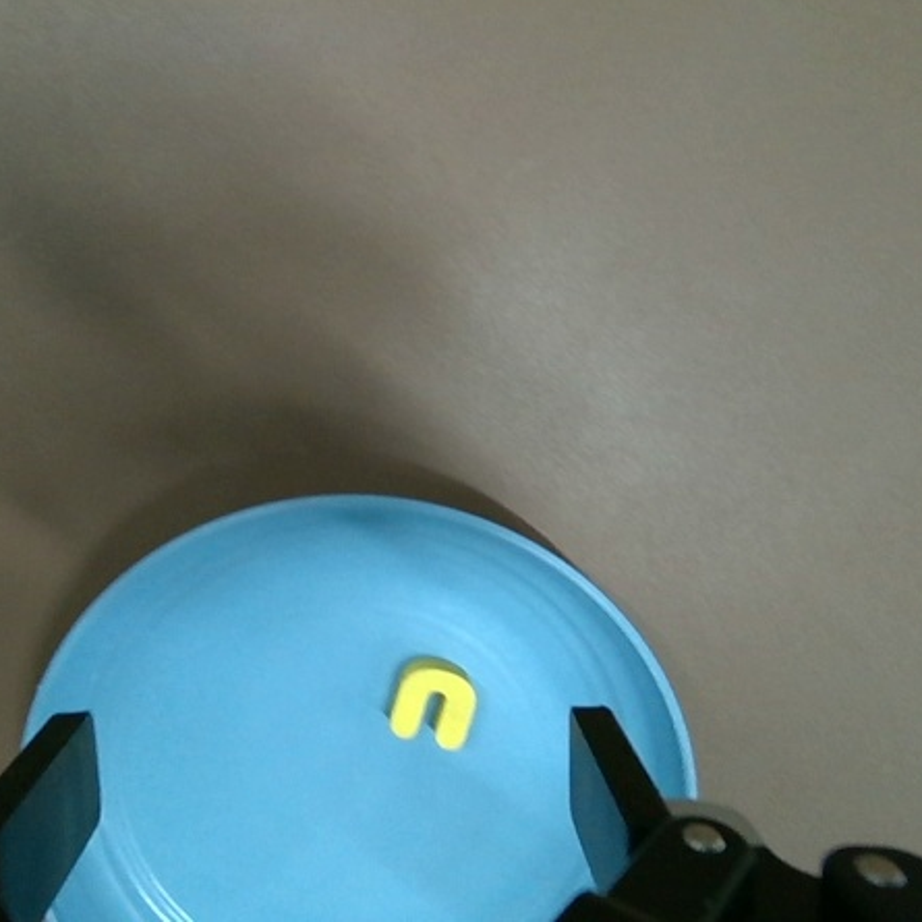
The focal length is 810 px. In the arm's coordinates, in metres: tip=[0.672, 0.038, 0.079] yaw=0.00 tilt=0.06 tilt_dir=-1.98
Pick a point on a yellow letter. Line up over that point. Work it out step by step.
Yellow letter: pixel (458, 707)
Where the gripper would land: (354, 588)
Gap right in the image ≈ 0.031 m
Gap up in the image ≈ -0.037 m
Image right, in the arm's axes = (cos(yaw), sin(yaw)) = (cos(0.00), sin(0.00)) = (1.000, 0.000)
Image up, in the arm's axes = (-sin(yaw), cos(yaw)) = (0.000, 1.000)
Move = gap right · image right + gap up · image up = 0.031 · (1.000, 0.000) + (-0.037) · (0.000, 1.000) = (0.031, -0.037) m
Target = tip + move = (0.672, 0.038) + (0.031, -0.037) = (0.703, 0.001) m
Distance to move = √(0.031² + (-0.037)²) = 0.048 m
Already lined up (within 0.02 m)? 0.048 ≥ 0.02, so no
